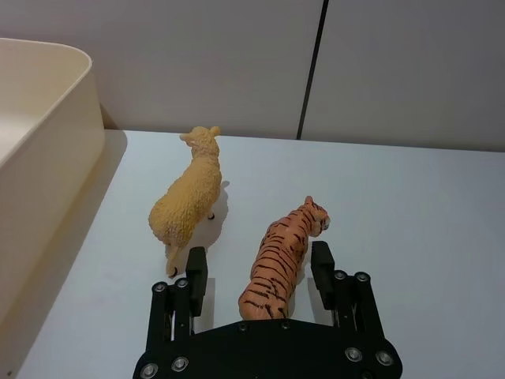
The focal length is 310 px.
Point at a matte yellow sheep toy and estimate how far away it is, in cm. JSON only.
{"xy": [188, 208], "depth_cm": 17.4}
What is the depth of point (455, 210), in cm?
25.6
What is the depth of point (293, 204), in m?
0.253
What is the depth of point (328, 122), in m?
0.311
